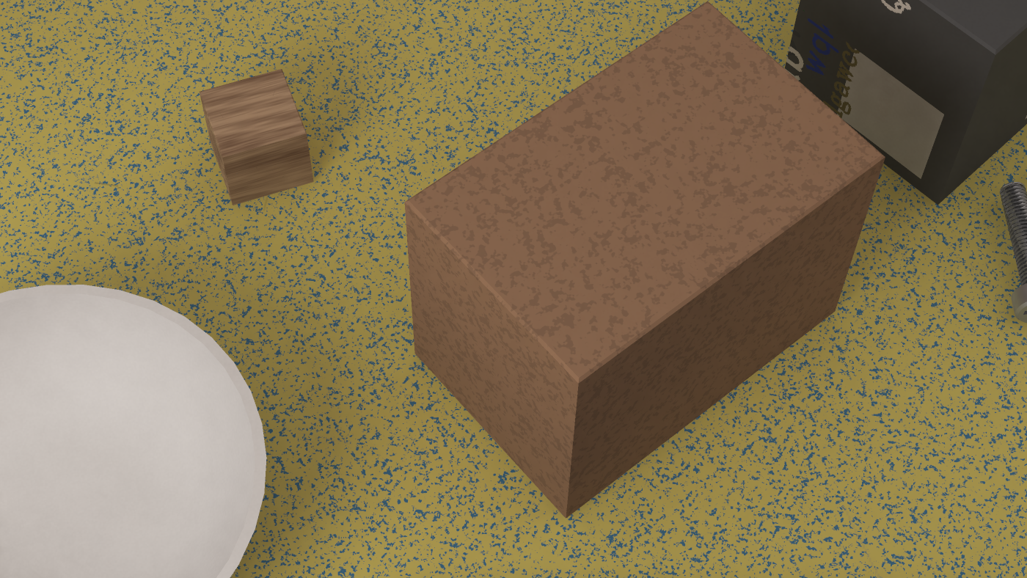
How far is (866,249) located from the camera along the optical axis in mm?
553

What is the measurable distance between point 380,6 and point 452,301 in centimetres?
16.0

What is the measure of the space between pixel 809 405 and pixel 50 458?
21.8cm

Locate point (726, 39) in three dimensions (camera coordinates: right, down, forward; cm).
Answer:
(5.8, -6.8, 49.1)

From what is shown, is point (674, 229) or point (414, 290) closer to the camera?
point (674, 229)

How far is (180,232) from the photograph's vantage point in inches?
21.74

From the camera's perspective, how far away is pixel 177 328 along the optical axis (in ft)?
1.633

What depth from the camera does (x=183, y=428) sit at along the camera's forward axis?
50.6cm

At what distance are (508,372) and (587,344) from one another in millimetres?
38

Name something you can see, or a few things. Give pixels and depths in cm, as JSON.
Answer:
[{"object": "box", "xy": [635, 252], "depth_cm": 45.5}]

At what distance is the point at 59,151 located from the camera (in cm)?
56.8

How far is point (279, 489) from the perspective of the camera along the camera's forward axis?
0.508 metres

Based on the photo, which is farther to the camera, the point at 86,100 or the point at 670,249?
the point at 86,100

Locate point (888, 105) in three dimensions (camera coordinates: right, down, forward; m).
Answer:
(0.114, -0.056, 0.548)

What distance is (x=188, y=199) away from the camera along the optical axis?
0.559 m

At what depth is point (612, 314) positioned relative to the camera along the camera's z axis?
0.445 meters

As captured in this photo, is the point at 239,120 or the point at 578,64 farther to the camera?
the point at 578,64

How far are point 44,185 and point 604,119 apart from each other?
0.191m
